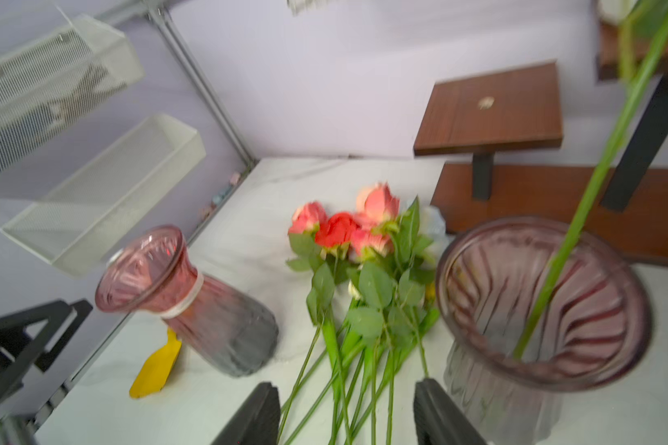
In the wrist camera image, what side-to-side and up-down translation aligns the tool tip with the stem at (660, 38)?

right 13.3 cm, up 10.7 cm

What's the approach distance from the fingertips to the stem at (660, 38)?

about 7.8 cm

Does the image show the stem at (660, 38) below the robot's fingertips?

no

